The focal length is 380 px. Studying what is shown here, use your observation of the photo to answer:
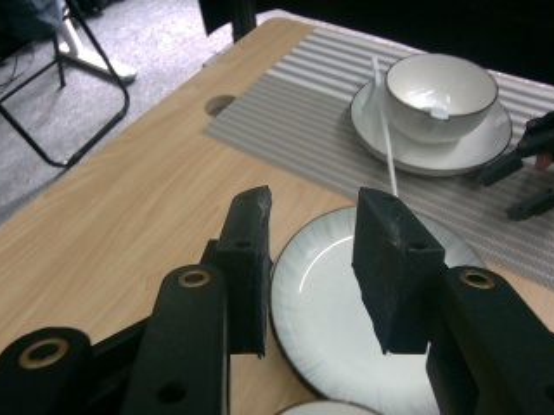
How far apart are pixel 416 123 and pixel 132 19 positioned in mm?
2066

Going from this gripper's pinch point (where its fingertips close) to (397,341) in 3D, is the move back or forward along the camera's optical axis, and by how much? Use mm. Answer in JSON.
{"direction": "back", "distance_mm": 32}

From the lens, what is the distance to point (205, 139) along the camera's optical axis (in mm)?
476

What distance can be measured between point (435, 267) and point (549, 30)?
4.625ft

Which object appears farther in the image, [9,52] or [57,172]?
[57,172]

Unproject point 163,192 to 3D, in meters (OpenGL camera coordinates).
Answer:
(-0.128, 0.017, -0.426)

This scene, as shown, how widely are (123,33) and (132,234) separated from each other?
1.882 m

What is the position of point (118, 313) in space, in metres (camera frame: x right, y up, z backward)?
(-0.144, -0.096, -0.340)

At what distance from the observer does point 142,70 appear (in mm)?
1700

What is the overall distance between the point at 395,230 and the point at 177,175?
1.274 feet

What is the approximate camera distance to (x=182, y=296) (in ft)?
0.215

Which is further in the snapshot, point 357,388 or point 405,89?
point 405,89

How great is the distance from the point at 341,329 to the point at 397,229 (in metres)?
0.247

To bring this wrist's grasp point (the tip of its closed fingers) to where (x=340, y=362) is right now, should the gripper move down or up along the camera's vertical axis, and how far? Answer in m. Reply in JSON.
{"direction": "down", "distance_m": 0.112}

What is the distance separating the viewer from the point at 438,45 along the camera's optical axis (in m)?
1.339

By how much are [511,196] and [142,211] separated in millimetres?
395

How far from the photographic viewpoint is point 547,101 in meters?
0.484

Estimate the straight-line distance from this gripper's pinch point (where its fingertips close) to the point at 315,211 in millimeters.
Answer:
285

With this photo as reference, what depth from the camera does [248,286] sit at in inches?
3.02

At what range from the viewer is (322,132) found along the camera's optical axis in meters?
0.470

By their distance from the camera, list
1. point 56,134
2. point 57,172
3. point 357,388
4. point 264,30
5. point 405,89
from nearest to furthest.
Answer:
point 357,388 < point 405,89 < point 264,30 < point 57,172 < point 56,134

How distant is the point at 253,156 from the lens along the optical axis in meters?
0.452

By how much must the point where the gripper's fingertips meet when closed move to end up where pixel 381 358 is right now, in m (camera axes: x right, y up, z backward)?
(0.072, -0.111, -0.180)

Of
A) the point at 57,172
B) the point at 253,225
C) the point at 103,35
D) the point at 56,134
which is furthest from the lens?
the point at 103,35

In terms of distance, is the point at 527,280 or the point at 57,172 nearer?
the point at 527,280

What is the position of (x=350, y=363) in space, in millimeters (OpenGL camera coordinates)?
(57, -121, -290)

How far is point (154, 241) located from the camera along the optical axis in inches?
15.23
